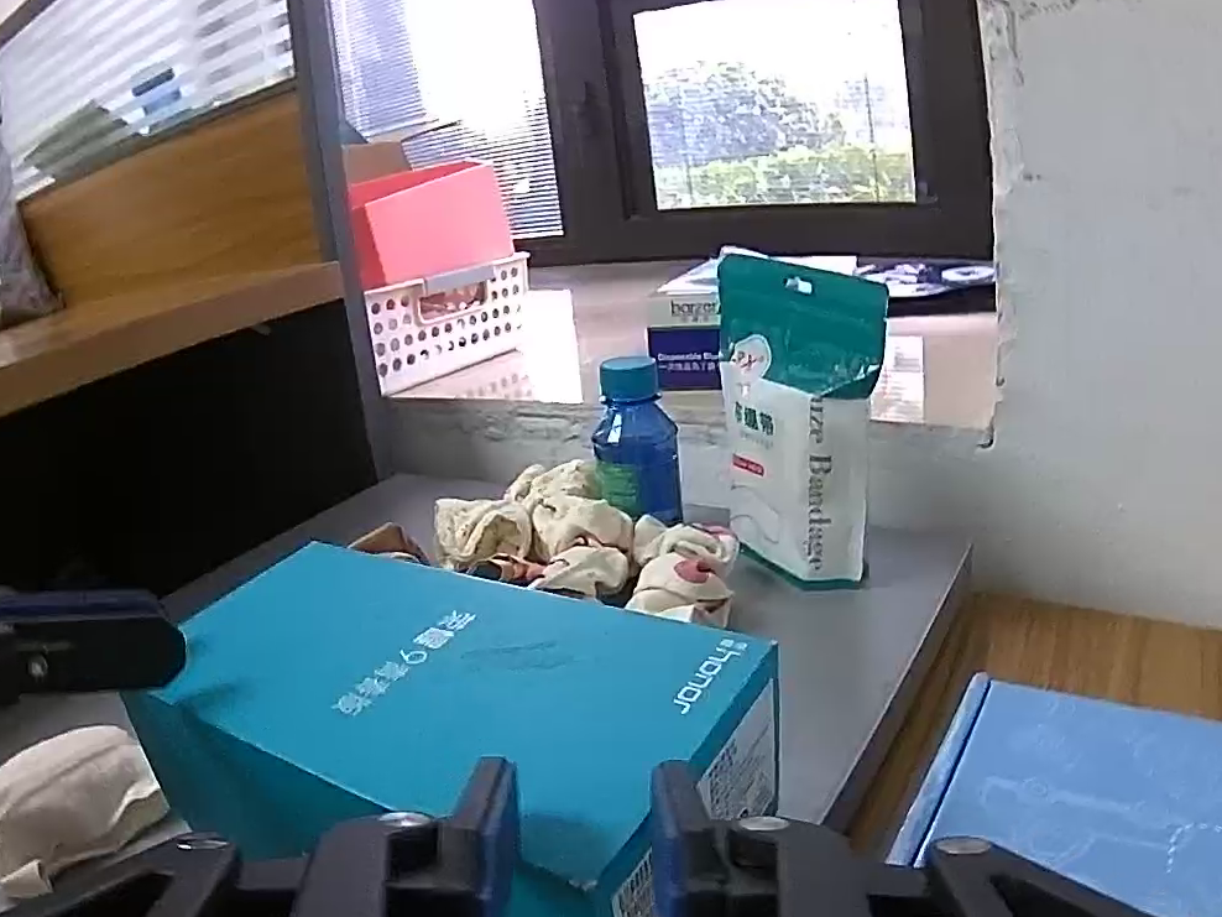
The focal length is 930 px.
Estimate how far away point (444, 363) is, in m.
0.71
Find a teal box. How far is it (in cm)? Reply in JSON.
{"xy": [487, 671], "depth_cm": 19.8}
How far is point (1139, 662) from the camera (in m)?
0.37
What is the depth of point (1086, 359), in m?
0.39
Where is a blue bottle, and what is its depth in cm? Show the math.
Location: (638, 451)
Opposite edges: (591, 443), (676, 437)
Span in pixels = √((676 − 591)² + (443 − 437)²) = 85 px
Real span ≈ 4.2 cm
Depth = focal length × real span / span in pixels = 930 × 4.2 / 85 = 46.0 cm
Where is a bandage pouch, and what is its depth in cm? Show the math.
Location: (797, 426)
Opposite edges: (784, 575), (805, 265)
Span in pixels = √((805 − 784)² + (575 − 265)²) = 311 px
Real span ≈ 14.1 cm
Depth = focal length × real span / span in pixels = 930 × 14.1 / 311 = 42.2 cm
